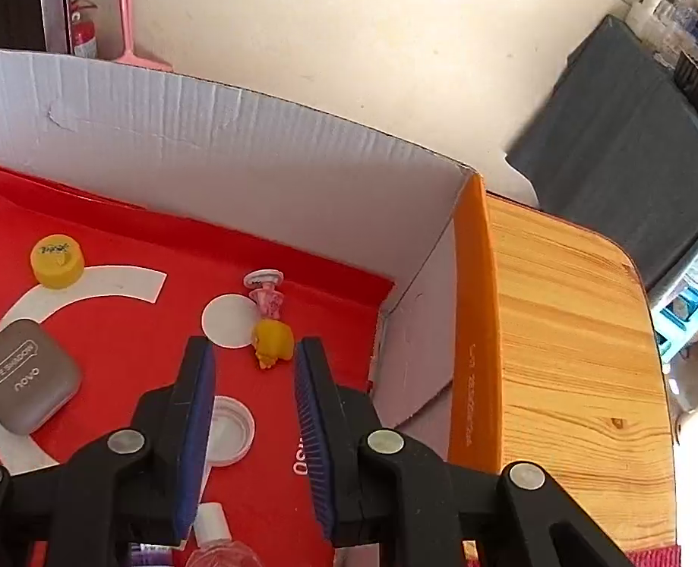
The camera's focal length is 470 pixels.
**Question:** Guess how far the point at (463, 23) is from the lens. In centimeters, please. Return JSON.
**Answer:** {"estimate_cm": 105.3}

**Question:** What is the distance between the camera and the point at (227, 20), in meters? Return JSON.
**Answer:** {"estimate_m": 1.136}

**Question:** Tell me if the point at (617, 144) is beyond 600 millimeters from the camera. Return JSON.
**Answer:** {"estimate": true}

